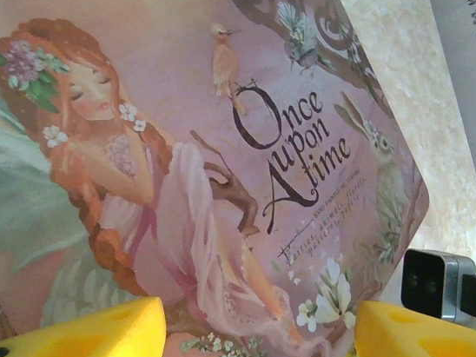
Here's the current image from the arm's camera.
Input: How far does the pink tin @ 245,111 sit from the gripper fingertips?
Output: 8.1 centimetres
